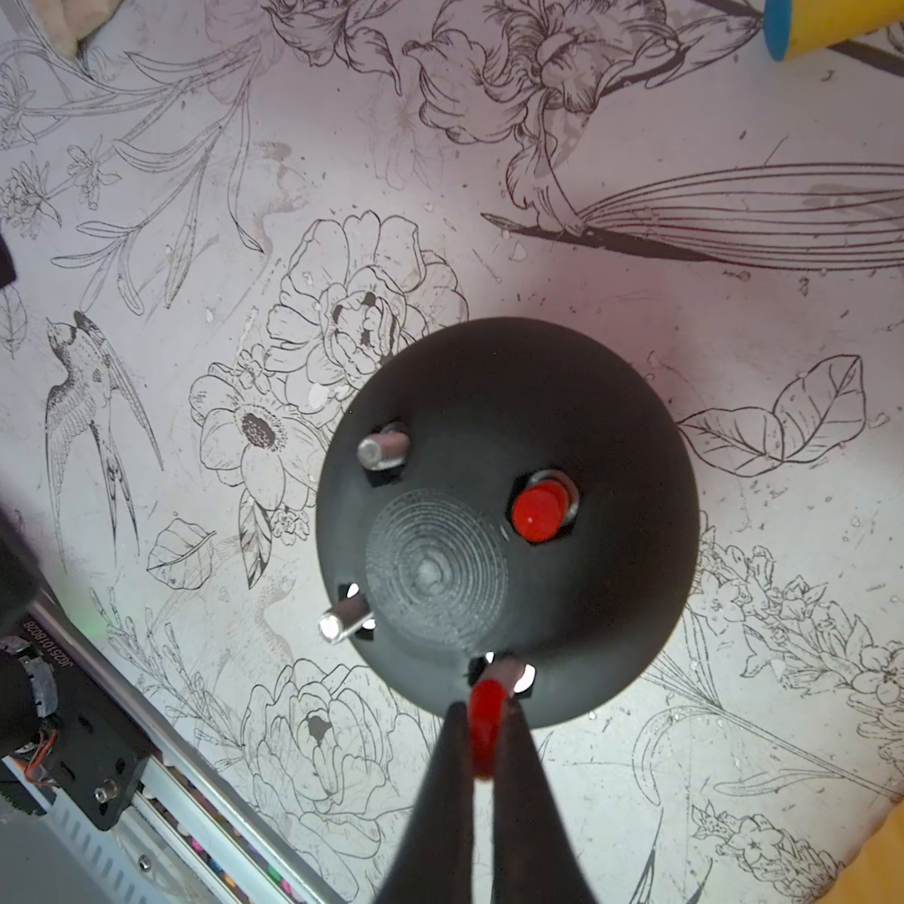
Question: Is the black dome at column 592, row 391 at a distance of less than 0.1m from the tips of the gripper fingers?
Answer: Yes

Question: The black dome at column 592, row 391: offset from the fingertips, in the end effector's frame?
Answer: Right: 0.027m, then up: 0.042m, then forward: 0.056m

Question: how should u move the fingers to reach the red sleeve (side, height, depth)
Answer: Right: 0.000m, then up: 0.004m, then back: 0.001m

